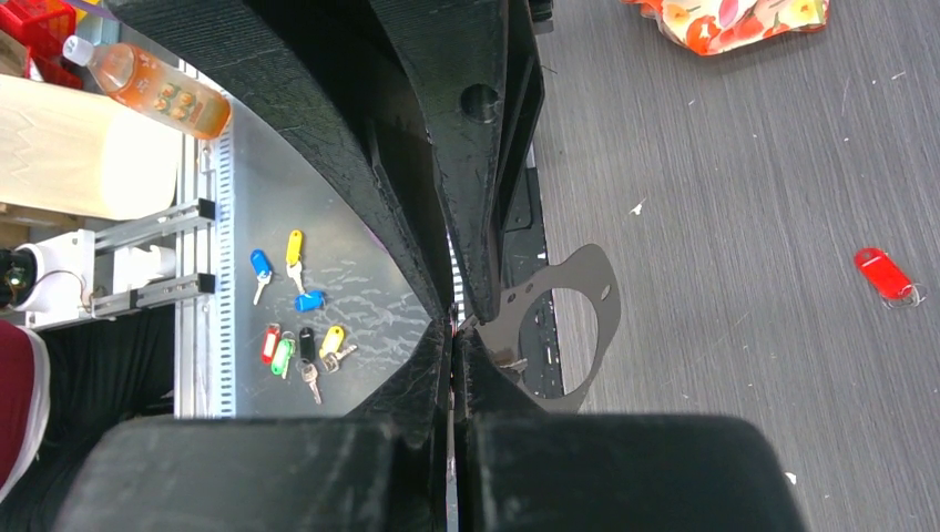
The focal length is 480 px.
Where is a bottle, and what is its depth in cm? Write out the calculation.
Position in the image: (139, 80)
Opposite edges: (132, 109), (158, 58)
Span in the image = sqrt((158 - 132)**2 + (109 - 58)**2) = 57 px
Physical span ~ 7.5 cm
Depth = focal length * physical span / span in the image = 480 * 7.5 / 57 = 63.2 cm
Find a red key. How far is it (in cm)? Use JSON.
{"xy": [879, 268], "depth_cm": 40.8}
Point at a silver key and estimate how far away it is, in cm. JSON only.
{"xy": [263, 277], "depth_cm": 67.7}
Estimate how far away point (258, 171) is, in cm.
71.2
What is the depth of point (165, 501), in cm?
3.0
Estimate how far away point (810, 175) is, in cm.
44.0
